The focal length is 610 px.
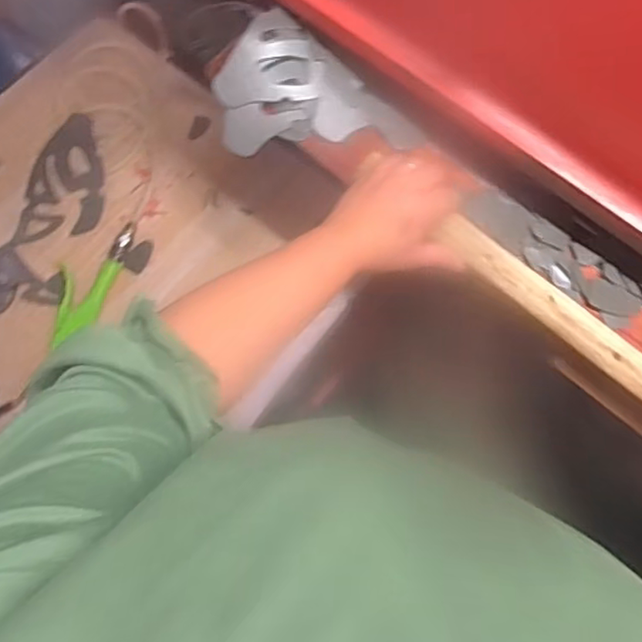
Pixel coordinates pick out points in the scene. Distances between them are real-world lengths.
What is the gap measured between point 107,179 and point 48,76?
199mm

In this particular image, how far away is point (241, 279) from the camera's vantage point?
454 millimetres

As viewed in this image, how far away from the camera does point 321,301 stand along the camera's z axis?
48.6cm

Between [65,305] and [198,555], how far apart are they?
24.06 inches

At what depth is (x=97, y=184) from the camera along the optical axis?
33.53 inches

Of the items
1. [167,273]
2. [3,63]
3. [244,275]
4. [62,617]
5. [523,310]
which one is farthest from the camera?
[3,63]

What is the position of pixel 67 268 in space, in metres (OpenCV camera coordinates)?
(-0.330, -0.081, 0.821)

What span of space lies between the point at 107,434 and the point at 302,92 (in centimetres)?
39.4

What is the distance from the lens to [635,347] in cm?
54.8

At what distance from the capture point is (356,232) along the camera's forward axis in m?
0.500

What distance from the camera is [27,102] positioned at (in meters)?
0.880

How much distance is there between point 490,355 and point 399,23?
0.995ft

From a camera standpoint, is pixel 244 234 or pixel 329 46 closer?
pixel 329 46

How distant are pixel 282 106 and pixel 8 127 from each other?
51.5 cm

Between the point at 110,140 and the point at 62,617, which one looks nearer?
the point at 62,617

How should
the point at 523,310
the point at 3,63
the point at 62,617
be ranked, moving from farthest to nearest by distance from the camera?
the point at 3,63
the point at 523,310
the point at 62,617

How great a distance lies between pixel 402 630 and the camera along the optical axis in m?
0.263

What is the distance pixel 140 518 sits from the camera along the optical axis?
11.03 inches

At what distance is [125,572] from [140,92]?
76.9 cm

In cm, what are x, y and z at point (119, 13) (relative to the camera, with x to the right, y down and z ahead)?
(-31.7, -48.9, 89.5)

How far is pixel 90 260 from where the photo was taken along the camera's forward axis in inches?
32.67

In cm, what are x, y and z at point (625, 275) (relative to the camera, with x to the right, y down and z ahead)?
(27.5, -4.7, 54.7)

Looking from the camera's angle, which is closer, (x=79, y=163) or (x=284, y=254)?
(x=284, y=254)
